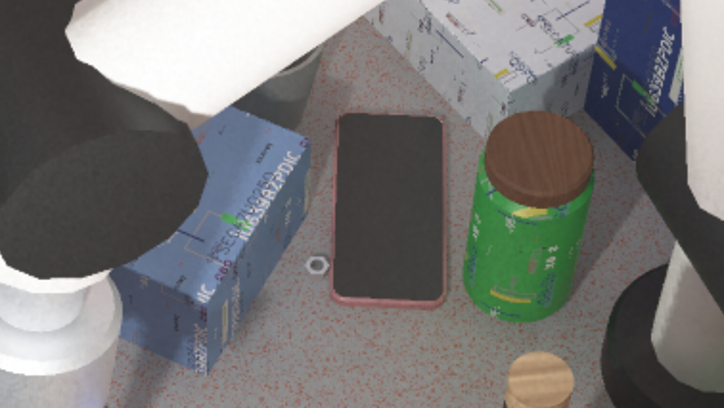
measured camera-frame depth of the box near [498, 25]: 1.4 meters
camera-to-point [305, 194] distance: 1.4 meters
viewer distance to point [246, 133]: 1.3 meters
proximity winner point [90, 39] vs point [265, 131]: point [90, 39]
